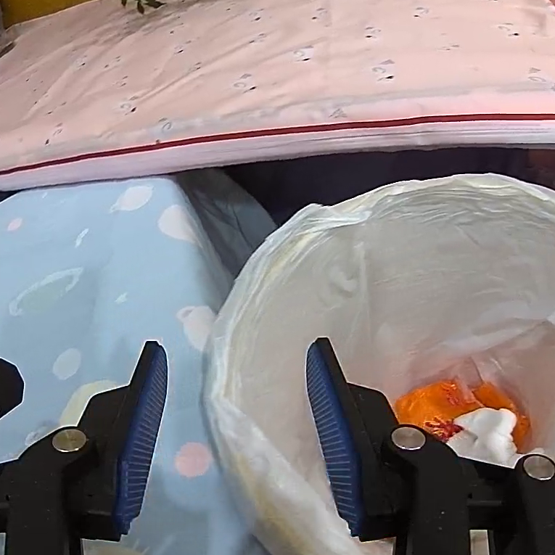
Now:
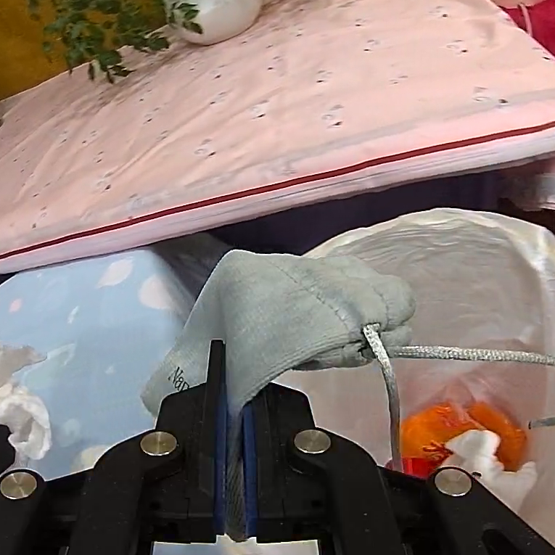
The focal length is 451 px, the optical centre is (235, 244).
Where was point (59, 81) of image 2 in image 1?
[80, 10]
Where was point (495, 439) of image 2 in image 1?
[512, 419]
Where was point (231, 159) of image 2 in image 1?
[273, 96]
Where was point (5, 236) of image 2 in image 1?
[12, 151]
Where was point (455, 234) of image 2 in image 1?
[506, 202]
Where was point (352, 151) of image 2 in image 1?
[405, 105]
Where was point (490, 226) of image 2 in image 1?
[542, 199]
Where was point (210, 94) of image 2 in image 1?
[249, 34]
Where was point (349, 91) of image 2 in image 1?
[400, 50]
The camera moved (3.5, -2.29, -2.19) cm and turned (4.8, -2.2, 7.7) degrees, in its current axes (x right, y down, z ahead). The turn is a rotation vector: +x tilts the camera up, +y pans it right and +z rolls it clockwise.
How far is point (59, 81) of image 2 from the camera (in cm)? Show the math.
Match in image 1: (80, 10)
Lens distortion: too large to triangulate
Depth by eye: about 105.1 cm
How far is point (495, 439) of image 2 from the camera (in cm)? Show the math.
Match in image 1: (512, 419)
Lens distortion: too large to triangulate
Depth by eye: about 25.8 cm
